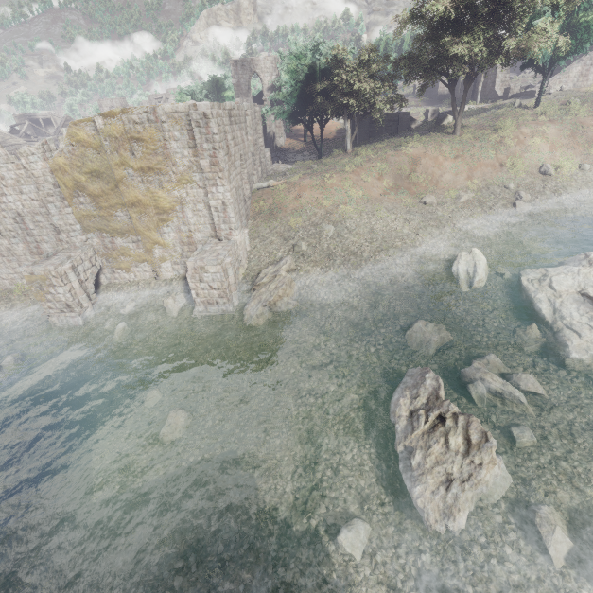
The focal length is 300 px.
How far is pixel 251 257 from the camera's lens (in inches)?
791

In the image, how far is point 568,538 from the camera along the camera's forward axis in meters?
7.30

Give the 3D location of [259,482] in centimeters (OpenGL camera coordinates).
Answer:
(-118, -600, -980)

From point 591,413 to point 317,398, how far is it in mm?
9247

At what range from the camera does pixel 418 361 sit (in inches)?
499

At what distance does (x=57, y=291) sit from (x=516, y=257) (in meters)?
26.7

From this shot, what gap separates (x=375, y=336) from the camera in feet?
46.5

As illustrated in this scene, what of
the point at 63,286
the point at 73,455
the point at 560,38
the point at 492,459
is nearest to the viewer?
the point at 492,459

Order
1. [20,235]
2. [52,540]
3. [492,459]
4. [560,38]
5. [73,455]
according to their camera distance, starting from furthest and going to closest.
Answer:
[560,38], [20,235], [73,455], [52,540], [492,459]

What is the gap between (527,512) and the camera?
8.05m

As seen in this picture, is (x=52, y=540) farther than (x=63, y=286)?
No

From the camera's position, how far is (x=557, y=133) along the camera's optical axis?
83.9 feet

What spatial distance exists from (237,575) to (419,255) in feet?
55.9

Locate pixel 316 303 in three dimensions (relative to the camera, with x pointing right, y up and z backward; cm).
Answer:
(109, -36, -1645)

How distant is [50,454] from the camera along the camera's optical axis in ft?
39.9

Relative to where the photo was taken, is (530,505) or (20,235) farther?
(20,235)

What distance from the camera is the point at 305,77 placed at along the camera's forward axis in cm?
2818

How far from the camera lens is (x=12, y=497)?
35.9 feet

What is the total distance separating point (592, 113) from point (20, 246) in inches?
1830

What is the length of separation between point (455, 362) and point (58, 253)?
22529mm

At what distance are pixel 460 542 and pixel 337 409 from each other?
4.98 metres

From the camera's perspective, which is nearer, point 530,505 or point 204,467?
point 530,505

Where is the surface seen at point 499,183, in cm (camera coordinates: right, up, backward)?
(1605, 888, -2372)
